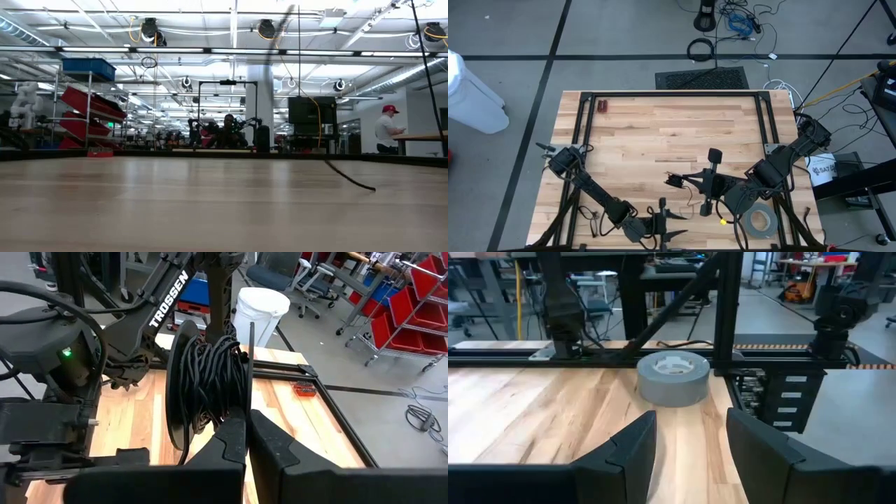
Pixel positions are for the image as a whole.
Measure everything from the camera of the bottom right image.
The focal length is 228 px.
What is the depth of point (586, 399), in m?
0.427
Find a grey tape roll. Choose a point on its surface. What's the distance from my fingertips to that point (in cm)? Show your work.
Where the fingertips would meet: pixel (694, 420), depth ~ 11.0 cm
Grey tape roll: pixel (673, 378), depth ~ 39.5 cm
Ahead = object depth - fingertip depth = 39.5 - 11.0 = 28.5 cm
Right of the fingertips ~ -1.0 cm
Down from the fingertips ~ -2.2 cm
Total distance = sqrt(ahead**2 + right**2 + down**2) = sqrt(28.5**2 + (-1.0)**2 + (-2.2)**2) = 28.6 cm
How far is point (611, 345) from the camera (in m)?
0.637
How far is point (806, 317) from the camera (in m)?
3.415
